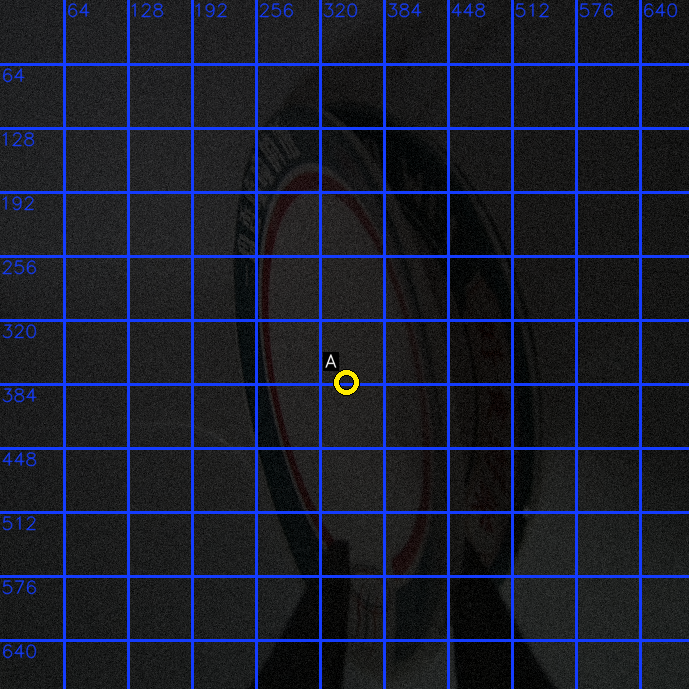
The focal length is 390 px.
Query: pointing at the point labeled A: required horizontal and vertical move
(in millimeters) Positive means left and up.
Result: [19, 7]
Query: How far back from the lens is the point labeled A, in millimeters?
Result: 147
